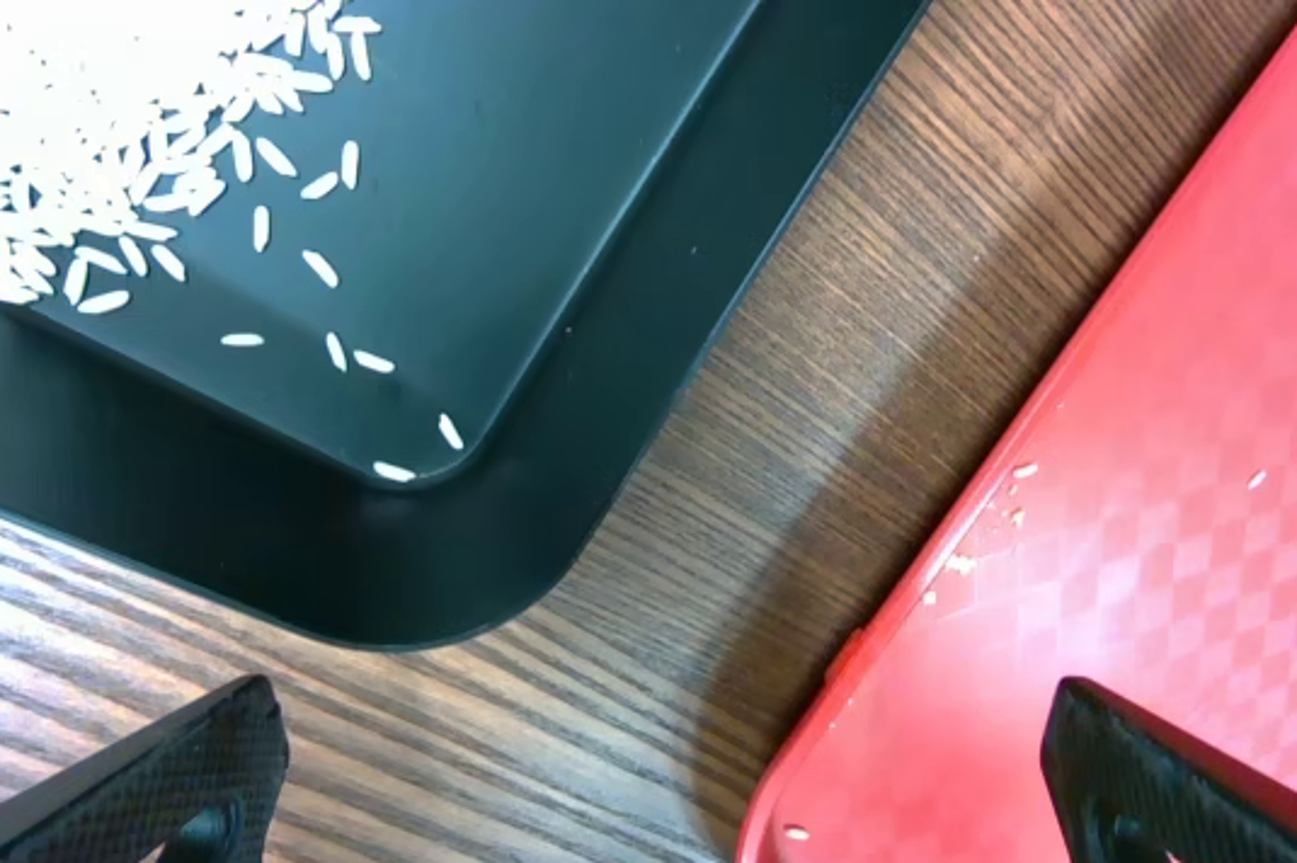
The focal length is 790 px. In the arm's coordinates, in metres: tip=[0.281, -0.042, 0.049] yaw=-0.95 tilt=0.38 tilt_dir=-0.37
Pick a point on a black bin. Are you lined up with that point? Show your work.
Black bin: pixel (522, 267)
Going straight down, the gripper lands at: (564, 535)
Offset right in the image ≈ -0.006 m
Offset up in the image ≈ 0.051 m
Image right, in the arm's axes = (cos(yaw), sin(yaw)) = (cos(-0.95), sin(-0.95)) = (0.582, -0.813)
Image up, in the arm's axes = (-sin(yaw), cos(yaw)) = (0.813, 0.582)
Move = offset right × image right + offset up × image up = -0.006 × (0.582, -0.813) + 0.051 × (0.813, 0.582) = (0.038, 0.035) m
Goal = tip + move = (0.281, -0.042) + (0.038, 0.035) = (0.319, -0.007) m
Distance to move = √(0.038² + 0.035²) = 0.052 m
Lined up (within 0.02 m)? 0.052 ≥ 0.02, so no
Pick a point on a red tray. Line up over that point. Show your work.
Red tray: pixel (1206, 534)
Going straight down, the gripper lands at: (564, 535)
Offset right in the image ≈ 0.171 m
Offset up in the image ≈ -0.018 m
Image right, in the arm's axes = (cos(yaw), sin(yaw)) = (cos(-0.95), sin(-0.95)) = (0.582, -0.813)
Image up, in the arm's axes = (-sin(yaw), cos(yaw)) = (0.813, 0.582)
Move = offset right × image right + offset up × image up = 0.171 × (0.582, -0.813) + (-0.018) × (0.813, 0.582) = (0.085, -0.149) m
Goal = tip + move = (0.281, -0.042) + (0.085, -0.149) = (0.366, -0.191) m
Distance to move = √(0.085² + (-0.149)²) = 0.172 m
Lined up before moving (within 0.02 m)? 0.172 ≥ 0.02, so no
